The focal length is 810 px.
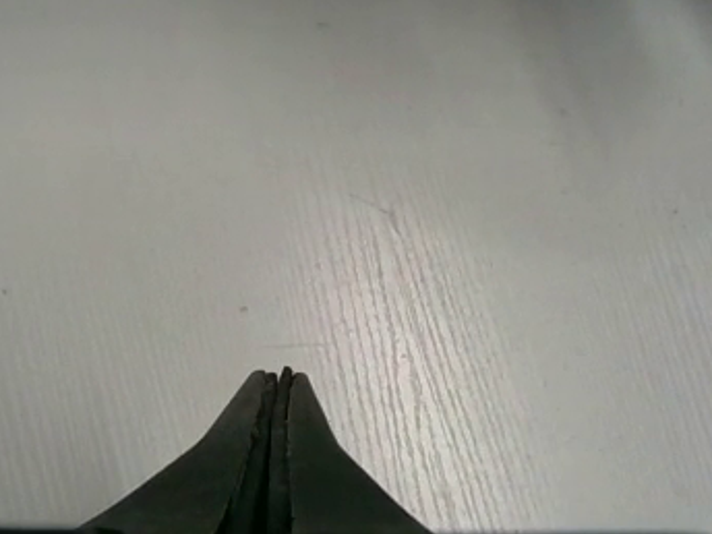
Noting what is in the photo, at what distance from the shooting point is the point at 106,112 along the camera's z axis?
367 mm

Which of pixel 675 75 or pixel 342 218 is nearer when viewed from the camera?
pixel 342 218

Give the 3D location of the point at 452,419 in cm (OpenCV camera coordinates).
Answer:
(4.1, 6.5, 34.8)

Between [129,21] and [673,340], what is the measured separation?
291mm

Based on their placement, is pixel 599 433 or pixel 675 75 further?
pixel 675 75

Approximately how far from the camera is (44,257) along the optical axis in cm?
34.4

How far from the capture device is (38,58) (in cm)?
37.0

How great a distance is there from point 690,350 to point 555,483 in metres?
0.089

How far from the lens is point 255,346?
0.345 metres

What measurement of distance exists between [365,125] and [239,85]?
62 millimetres

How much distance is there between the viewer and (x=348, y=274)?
1.181 ft

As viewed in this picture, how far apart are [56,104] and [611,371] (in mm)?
277

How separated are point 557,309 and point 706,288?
7.3 cm

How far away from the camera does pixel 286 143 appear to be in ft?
1.226

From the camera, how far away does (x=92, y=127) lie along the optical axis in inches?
14.33

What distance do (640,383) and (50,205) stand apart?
0.272 metres

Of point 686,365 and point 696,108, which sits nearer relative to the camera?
point 686,365

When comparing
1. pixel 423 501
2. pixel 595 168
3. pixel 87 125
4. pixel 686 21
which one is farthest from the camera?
pixel 686 21

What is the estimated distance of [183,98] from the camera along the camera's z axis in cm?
37.4

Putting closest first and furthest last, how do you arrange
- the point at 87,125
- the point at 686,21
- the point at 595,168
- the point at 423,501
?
1. the point at 423,501
2. the point at 87,125
3. the point at 595,168
4. the point at 686,21

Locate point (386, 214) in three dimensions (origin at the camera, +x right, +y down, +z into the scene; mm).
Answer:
(13, -24, 370)

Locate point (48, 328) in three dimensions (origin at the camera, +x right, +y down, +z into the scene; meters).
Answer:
(-0.130, 0.026, 0.336)

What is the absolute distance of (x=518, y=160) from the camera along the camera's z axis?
38.7 cm
